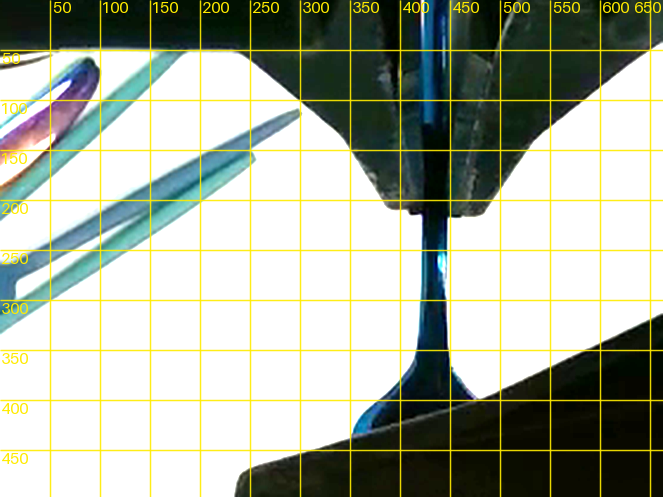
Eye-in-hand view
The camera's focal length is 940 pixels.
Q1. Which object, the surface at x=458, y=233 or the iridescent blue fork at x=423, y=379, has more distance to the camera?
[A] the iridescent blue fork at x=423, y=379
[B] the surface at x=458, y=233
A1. B

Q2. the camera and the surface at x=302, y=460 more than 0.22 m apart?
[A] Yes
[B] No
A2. B

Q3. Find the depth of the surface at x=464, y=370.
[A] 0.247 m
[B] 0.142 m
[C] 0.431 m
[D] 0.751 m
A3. C

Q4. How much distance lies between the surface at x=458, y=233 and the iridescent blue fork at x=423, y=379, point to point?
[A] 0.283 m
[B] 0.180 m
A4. A

